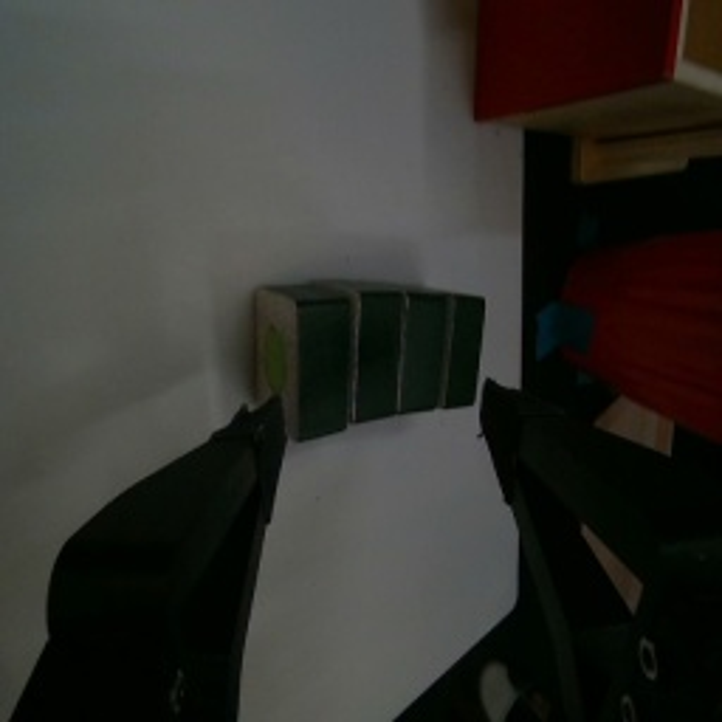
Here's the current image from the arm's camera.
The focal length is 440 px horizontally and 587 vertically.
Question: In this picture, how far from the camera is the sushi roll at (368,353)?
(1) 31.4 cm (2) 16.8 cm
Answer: (2)

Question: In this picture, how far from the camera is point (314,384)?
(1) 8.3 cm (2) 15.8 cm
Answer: (2)

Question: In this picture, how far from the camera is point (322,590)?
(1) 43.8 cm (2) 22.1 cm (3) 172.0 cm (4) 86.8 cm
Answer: (2)

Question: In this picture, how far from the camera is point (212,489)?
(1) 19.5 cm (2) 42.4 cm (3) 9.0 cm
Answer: (3)

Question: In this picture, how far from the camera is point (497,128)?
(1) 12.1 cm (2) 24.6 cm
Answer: (2)

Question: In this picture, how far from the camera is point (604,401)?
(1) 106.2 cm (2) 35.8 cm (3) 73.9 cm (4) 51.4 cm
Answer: (2)

